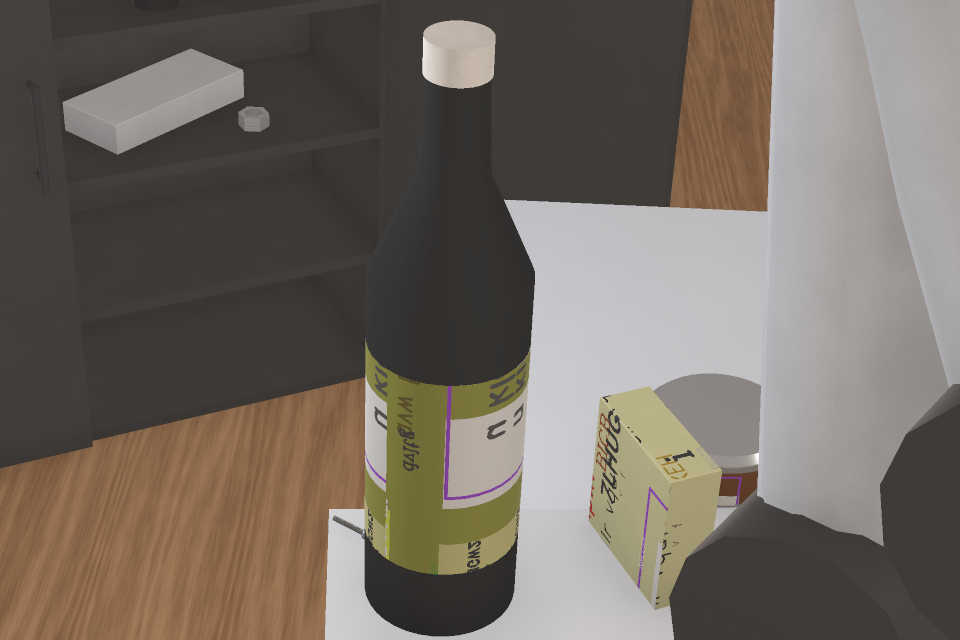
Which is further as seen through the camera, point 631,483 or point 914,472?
point 631,483

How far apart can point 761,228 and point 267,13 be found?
0.927m

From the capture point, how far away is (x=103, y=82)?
220.4 centimetres

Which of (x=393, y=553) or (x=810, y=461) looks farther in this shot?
(x=393, y=553)

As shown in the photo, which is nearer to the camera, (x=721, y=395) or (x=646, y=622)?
(x=646, y=622)

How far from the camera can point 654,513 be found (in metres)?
0.867

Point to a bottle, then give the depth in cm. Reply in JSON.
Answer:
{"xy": [447, 364], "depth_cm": 77.9}

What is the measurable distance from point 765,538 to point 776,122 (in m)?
0.144

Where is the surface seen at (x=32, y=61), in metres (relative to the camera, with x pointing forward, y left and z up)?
(1.880, 0.475, 0.274)

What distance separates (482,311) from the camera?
768 millimetres

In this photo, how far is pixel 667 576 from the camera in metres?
0.878

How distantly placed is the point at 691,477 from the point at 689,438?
0.030 meters

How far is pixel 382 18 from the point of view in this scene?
205.6 centimetres

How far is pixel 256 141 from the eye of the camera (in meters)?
2.090

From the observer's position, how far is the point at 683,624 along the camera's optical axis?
0.652 metres

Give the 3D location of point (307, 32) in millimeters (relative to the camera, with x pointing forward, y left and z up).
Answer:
(2292, 223, 372)

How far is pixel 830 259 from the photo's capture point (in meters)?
0.563

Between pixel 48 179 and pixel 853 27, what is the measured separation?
1.513 m
